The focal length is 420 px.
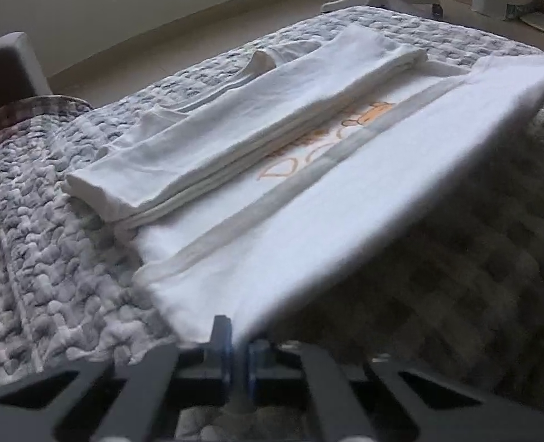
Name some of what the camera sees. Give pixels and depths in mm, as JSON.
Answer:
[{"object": "grey checked bedspread", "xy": [492, 282], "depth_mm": 216}, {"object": "white shirt", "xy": [352, 193], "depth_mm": 212}]

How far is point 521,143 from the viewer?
0.958 ft

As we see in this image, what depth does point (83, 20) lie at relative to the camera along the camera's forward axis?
179.7 centimetres

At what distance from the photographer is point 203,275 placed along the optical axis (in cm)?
20.3

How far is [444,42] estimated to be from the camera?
44.6cm

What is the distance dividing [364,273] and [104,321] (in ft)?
0.53

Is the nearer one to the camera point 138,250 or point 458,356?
point 458,356

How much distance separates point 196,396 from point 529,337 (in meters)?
0.21

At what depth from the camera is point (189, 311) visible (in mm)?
187

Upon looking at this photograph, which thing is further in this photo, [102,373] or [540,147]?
[540,147]

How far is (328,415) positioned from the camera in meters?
0.07

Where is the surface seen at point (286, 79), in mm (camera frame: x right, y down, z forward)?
(16, -143, 406)

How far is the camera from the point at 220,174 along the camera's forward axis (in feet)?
1.01

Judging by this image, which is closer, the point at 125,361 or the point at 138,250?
the point at 125,361

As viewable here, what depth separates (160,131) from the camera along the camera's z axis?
356mm

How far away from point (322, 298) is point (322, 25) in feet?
1.50

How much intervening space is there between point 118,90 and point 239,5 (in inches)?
36.47

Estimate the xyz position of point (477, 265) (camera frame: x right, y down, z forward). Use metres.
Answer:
(0.123, 0.026, 0.226)
